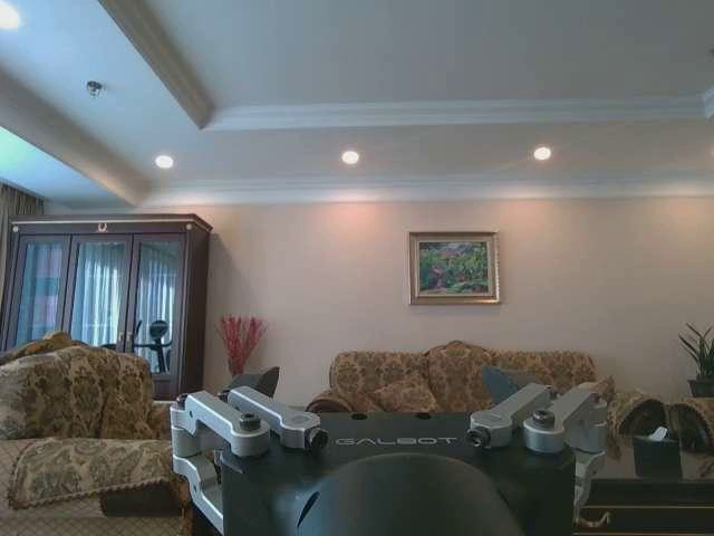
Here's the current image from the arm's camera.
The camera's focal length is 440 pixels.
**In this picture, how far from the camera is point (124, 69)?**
~2430mm

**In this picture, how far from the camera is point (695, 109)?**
~2957mm

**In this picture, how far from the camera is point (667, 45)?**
~2429mm

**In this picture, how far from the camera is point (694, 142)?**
~3324mm

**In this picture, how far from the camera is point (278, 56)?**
~2506mm

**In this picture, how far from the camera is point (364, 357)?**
~3489mm

